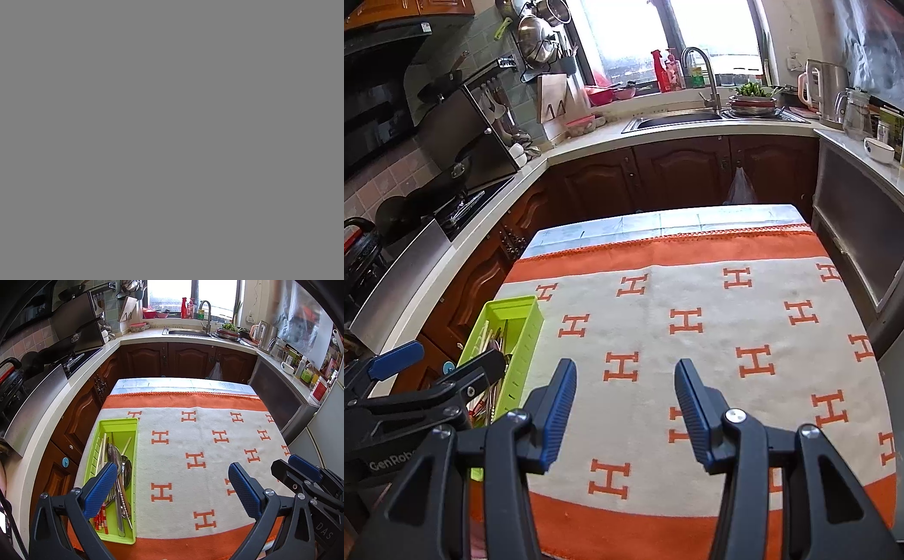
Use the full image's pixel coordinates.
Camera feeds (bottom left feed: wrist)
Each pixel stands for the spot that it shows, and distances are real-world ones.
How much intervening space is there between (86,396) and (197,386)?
49.7 centimetres

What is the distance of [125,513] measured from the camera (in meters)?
0.213

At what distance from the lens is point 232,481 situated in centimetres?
9.7

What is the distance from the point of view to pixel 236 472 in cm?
9.2

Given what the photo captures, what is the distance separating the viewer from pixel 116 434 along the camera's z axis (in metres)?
0.355

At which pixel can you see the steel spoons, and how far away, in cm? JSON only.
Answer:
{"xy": [124, 467], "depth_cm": 27.3}

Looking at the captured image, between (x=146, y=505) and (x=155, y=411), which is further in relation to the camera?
(x=155, y=411)

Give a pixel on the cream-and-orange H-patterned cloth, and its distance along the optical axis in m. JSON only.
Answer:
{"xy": [206, 452], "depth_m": 0.331}

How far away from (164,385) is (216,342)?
613 mm

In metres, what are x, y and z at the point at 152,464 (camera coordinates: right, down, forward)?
(-0.046, 0.092, 0.308)

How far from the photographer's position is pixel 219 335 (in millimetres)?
915

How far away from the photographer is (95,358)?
1.750 feet

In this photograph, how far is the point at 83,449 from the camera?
1.570 feet

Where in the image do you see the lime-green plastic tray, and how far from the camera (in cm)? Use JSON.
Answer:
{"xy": [117, 428], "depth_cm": 35.6}

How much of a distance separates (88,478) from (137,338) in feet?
2.946

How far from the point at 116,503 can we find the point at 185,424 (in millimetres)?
281

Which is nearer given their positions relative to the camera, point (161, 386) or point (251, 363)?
point (161, 386)

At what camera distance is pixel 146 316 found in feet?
3.316

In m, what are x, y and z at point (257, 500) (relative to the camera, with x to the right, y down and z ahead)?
(0.052, 0.045, 0.058)

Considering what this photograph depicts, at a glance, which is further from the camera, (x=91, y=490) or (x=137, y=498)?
(x=137, y=498)
